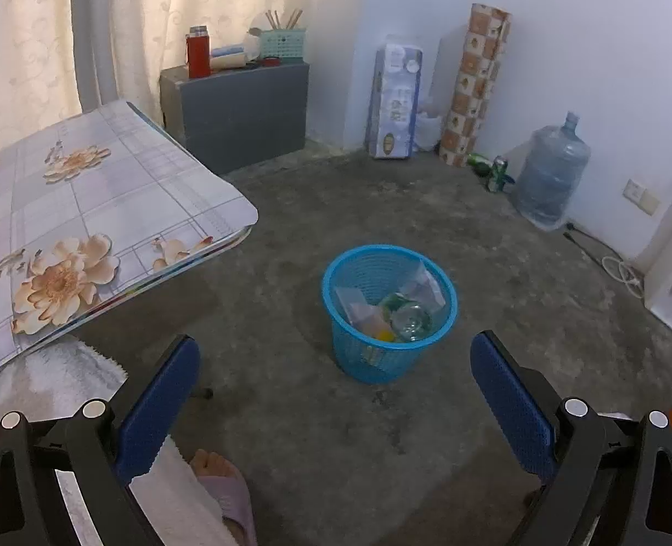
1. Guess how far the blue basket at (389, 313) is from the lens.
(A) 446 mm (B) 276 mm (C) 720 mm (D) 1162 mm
C
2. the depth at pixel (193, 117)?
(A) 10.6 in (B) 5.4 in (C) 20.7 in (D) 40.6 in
D
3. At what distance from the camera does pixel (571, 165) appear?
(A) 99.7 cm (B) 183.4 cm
A
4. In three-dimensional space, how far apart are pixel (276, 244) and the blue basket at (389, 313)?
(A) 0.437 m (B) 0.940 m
A
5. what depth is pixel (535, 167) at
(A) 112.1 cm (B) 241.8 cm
A
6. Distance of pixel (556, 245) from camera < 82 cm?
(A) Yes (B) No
B
